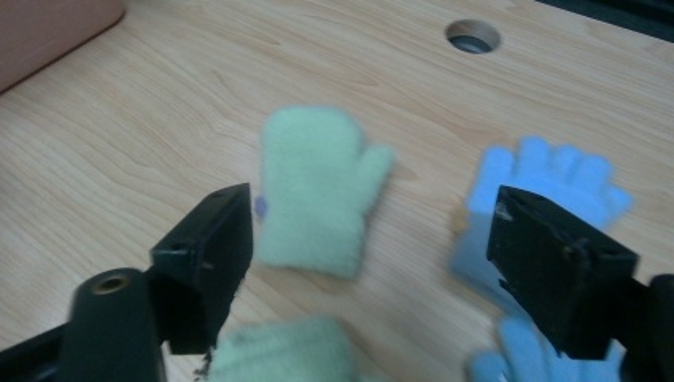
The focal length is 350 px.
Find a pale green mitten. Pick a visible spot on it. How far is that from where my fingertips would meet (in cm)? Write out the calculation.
Where the fingertips would meet: pixel (363, 210), depth ≈ 11.2 cm
Pale green mitten: pixel (326, 171), depth ≈ 21.2 cm
Ahead = object depth - fingertip depth = 21.2 - 11.2 = 10.0 cm
Right of the fingertips ≈ -1.5 cm
Down from the fingertips ≈ -1.8 cm
Distance = sqrt(ahead^2 + right^2 + down^2) = sqrt(10.0^2 + (-1.5)^2 + (-1.8)^2) = 10.3 cm
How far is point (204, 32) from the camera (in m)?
0.316
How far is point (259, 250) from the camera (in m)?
0.195
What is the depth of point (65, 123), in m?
0.260
